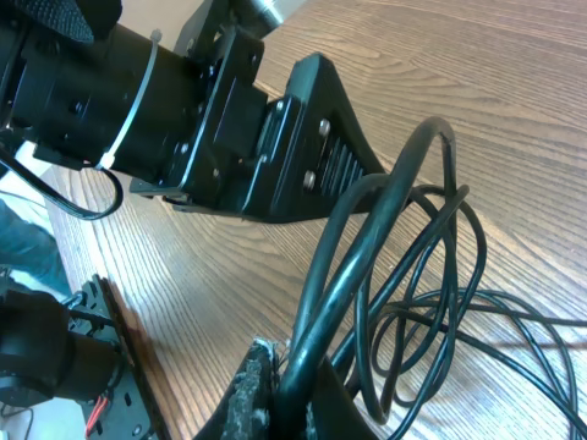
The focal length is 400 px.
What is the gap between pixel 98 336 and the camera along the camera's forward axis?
0.47 m

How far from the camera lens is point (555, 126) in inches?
14.77

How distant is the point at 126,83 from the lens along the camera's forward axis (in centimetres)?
14.5

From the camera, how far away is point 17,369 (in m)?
0.33

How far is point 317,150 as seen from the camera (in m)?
0.15

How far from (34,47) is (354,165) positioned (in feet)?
0.40

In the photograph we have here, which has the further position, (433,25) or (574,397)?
(433,25)

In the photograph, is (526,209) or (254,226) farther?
(254,226)

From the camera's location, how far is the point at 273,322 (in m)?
0.41

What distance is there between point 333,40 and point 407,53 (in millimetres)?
137

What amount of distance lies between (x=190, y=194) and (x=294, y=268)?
295 mm

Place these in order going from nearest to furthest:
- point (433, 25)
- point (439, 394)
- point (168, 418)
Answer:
point (439, 394) < point (168, 418) < point (433, 25)

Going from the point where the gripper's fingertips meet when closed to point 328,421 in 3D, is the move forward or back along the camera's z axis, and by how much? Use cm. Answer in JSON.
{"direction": "back", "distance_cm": 3.4}

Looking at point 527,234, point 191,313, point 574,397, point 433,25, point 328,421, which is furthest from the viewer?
point 433,25

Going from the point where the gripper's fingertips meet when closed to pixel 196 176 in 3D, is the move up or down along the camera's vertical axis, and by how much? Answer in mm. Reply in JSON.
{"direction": "up", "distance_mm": 50}

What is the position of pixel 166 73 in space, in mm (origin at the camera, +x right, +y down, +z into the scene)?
(-48, -56, 152)

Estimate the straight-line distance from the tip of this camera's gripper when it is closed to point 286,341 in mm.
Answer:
308

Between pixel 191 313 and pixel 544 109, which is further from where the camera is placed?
pixel 191 313

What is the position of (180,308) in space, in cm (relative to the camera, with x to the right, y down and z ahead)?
(-13.4, 10.6, 47.5)

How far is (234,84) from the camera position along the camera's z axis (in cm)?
14.4

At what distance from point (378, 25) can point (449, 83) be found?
179 millimetres

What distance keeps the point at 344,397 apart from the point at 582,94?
1.449 feet

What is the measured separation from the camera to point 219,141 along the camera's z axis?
0.470ft

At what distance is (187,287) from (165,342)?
0.07m

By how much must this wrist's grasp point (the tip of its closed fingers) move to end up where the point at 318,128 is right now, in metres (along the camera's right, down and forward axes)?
(0.008, -0.068, 0.053)

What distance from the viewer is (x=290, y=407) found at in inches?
2.75

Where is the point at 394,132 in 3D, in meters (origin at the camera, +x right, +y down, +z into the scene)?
(0.118, -0.102, 0.461)
